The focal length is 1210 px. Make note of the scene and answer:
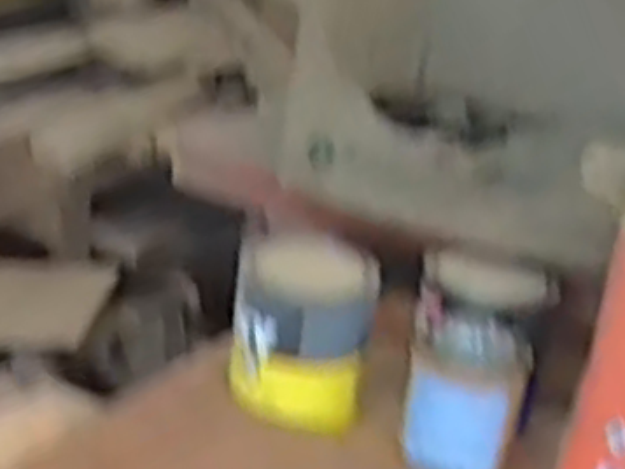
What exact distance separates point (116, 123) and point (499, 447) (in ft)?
4.588

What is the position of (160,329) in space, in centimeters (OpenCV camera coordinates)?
(-26.4, 16.5, 209.3)

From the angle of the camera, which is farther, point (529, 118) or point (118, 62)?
point (118, 62)

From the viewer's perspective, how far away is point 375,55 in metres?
1.277

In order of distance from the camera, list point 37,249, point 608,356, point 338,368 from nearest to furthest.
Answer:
point 608,356
point 338,368
point 37,249

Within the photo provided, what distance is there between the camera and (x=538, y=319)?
98.8cm

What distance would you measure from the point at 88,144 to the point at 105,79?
0.707 ft

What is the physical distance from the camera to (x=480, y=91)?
1272 mm

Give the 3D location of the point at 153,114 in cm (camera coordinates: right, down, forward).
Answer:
(-28.6, -21.5, 217.4)

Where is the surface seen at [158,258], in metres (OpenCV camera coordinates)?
(-0.298, 0.046, 2.339)

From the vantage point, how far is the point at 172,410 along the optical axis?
90.3 centimetres

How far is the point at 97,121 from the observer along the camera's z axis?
6.942 feet

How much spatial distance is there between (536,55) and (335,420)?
0.504 m

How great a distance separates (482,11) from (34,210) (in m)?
1.278

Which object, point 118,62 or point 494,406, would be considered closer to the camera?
point 494,406

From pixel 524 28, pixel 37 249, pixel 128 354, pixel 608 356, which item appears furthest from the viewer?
pixel 37 249

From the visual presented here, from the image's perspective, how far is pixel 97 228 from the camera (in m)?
2.338

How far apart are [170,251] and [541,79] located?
1219 mm

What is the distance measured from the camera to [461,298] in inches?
37.11

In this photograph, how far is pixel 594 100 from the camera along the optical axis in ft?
4.048

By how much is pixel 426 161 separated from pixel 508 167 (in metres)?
0.086

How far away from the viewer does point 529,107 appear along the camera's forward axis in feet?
4.122
